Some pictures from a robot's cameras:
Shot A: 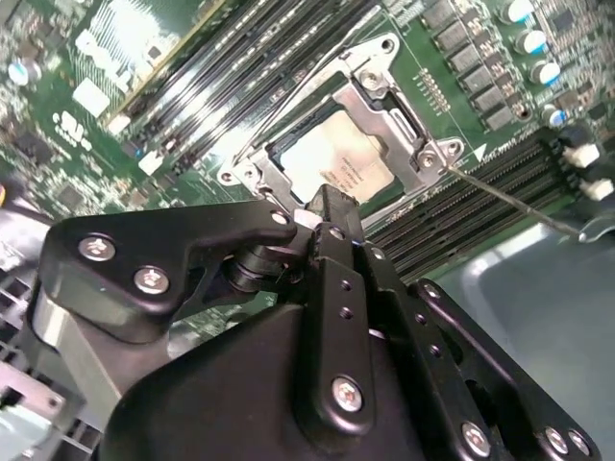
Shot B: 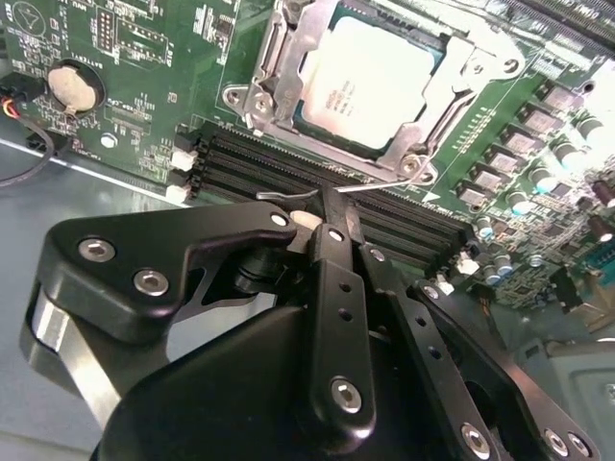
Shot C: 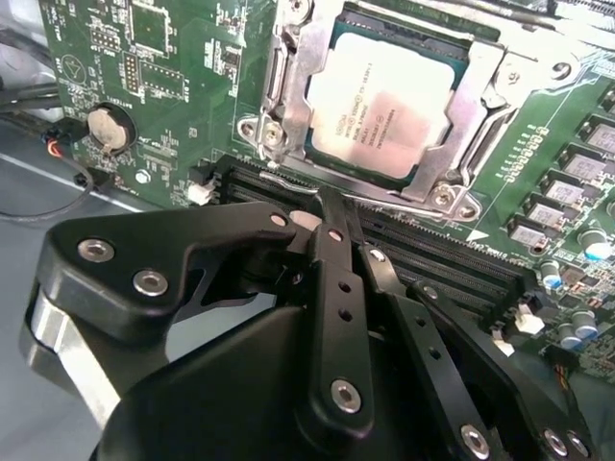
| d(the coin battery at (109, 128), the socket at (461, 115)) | 15 centimeters |
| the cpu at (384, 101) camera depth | 13 centimeters |
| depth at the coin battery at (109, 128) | 17 centimeters |
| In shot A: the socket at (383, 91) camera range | 17 centimeters |
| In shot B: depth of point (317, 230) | 12 centimeters |
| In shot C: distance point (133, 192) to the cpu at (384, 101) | 14 centimeters |
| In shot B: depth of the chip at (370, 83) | 15 centimeters |
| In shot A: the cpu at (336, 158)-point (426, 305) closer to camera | point (426, 305) |
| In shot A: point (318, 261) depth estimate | 10 centimeters |
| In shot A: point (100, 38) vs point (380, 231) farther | point (380, 231) |
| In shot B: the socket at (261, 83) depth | 15 centimeters |
